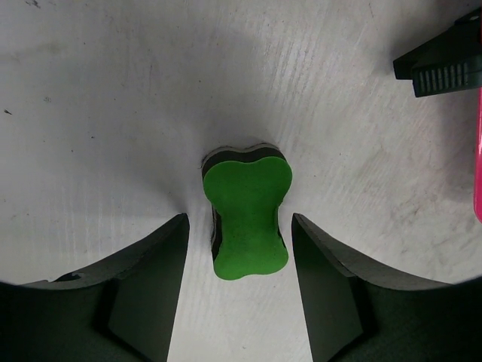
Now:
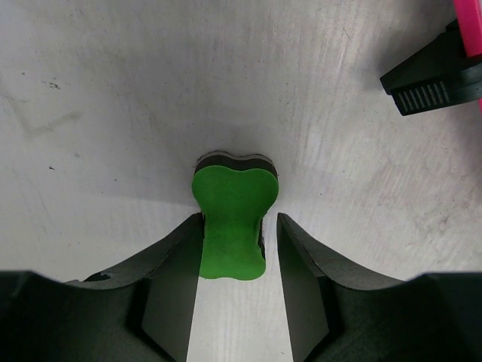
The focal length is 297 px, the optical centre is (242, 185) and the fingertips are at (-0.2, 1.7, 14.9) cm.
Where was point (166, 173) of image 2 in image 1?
[158, 136]
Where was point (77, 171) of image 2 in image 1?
[44, 120]
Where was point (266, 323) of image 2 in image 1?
[233, 315]
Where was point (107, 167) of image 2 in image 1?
[85, 120]
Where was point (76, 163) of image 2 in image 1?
[44, 109]
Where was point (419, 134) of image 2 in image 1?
[411, 124]
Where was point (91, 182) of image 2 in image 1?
[60, 136]
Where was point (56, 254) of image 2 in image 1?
out of view
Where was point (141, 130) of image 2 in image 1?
[137, 79]
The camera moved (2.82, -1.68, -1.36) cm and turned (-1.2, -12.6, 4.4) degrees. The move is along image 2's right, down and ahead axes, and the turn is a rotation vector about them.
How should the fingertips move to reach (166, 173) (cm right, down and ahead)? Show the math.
Match in image 1: (158, 136)
Lens distortion: small
Corrected for the turn = (158, 136) rotated by (1.2, 12.6, -4.4) degrees = (222, 135)
Parallax in x = 222 - 166 = 56 px
Pixels from centre = 222 - 242 = -20 px
Depth = (focal length * move right - pixels from centre * move ahead) / parallax = (297 * 2.82 - (-20) * (-1.36)) / 56 = (837.54 - 27.2) / 56 = 810.34 / 56 = 14.5 cm
Right of the camera = (x - centre x) * depth / focal length = (166 - 242) * 14.5 / 297 = -3.7 cm
Down from the camera = (y - centre y) * depth / focal length = (173 - 185) * 14.5 / 297 = -0.6 cm
Offset = (right, down, depth) - fingertips = (-3.7, -0.6, 14.5) - (-0.2, 1.7, 14.9) = (-3.5, -2.3, -0.4) cm
If I closed now, would that point be between the fingertips? no
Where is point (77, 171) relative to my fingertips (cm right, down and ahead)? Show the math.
Match in image 1: (44, 120)
Lens distortion: small
Corrected for the turn = (44, 120) rotated by (1.2, 12.6, -4.4) degrees = (123, 132)
Parallax in x = 123 - 77 = 46 px
Pixels from centre = 123 - 242 = -119 px
Depth = (focal length * move right - pixels from centre * move ahead) / parallax = (297 * 2.82 - (-119) * (-1.36)) / 46 = (837.54 - 161.84) / 46 = 675.7 / 46 = 14.7 cm
Right of the camera = (x - centre x) * depth / focal length = (77 - 242) * 14.7 / 297 = -8.2 cm
Down from the camera = (y - centre y) * depth / focal length = (171 - 185) * 14.7 / 297 = -0.7 cm
Offset = (right, down, depth) - fingertips = (-8.2, -0.7, 14.7) - (-0.2, 1.7, 14.9) = (-8.0, -2.4, -0.2) cm
If I closed now, would that point be between the fingertips? no
